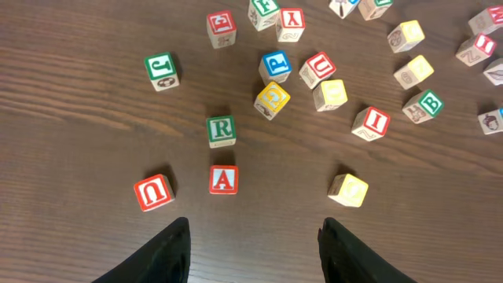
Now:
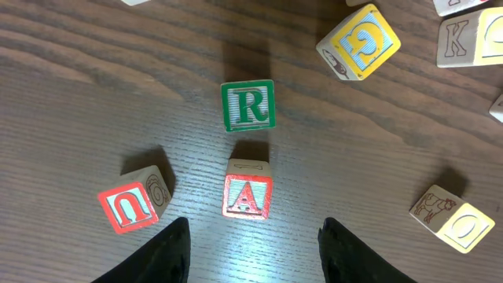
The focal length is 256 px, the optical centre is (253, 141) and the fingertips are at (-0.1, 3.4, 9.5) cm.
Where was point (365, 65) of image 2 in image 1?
[275, 106]
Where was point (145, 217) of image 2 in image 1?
[162, 198]
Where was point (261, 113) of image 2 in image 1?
[227, 132]
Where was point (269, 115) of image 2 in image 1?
[232, 132]
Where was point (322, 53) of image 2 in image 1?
[256, 106]
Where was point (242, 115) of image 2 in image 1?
[218, 133]
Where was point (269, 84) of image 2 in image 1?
[231, 117]
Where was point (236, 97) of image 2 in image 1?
[214, 124]
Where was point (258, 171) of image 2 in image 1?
[228, 165]
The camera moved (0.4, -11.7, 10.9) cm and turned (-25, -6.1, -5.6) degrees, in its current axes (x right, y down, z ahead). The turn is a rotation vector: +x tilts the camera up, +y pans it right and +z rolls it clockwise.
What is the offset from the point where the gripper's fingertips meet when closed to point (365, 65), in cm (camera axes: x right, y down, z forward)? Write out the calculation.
Match in image 1: (275, 106)
Lens distortion: small
Without the rotation = (275, 106) rotated by (25, 6.1, 5.6) degrees = (320, -21)
Parallax in y = -21 − 65 = -86 px
Pixels from centre = -21 − 141 = -162 px
Depth = (focal length × move down − pixels from centre × move ahead) ÷ parallax = (256 × (-11.7) − (-162) × 10.9) ÷ (-86) = (-2995.2 − (-1765.8)) ÷ (-86) = -1229.4 ÷ (-86) = 14.3 cm
Right of the camera = (x − centre x) × depth ÷ focal length = (365 − 253) × 14.3 ÷ 256 = 6.3 cm
Down from the camera = (y − centre y) × depth ÷ focal length = (65 − 141) × 14.3 ÷ 256 = -4.2 cm
Offset = (right, down, depth) − fingertips = (6.3, -4.2, 14.3) − (-0.1, 3.4, 9.5) = (6.4, -7.6, 4.8) cm
Is that point where the fingertips would close? no
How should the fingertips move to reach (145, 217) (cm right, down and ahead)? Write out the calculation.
Match in image 1: (162, 198)
Lens distortion: small
Without the rotation = (162, 198) rotated by (25, 6.1, 5.6) degrees = (192, 77)
Parallax in y = 77 − 217 = -140 px
Pixels from centre = 77 − 141 = -64 px
Depth = (focal length × move down − pixels from centre × move ahead) ÷ parallax = (256 × (-11.7) − (-64) × 10.9) ÷ (-140) = (-2995.2 − (-697.6)) ÷ (-140) = -2297.6 ÷ (-140) = 16.4 cm
Right of the camera = (x − centre x) × depth ÷ focal length = (145 − 253) × 16.4 ÷ 256 = -6.9 cm
Down from the camera = (y − centre y) × depth ÷ focal length = (217 − 141) × 16.4 ÷ 256 = 4.9 cm
Offset = (right, down, depth) − fingertips = (-6.9, 4.9, 16.4) − (-0.1, 3.4, 9.5) = (-6.8, 1.5, 6.9) cm
Is that point where the fingertips would close? no
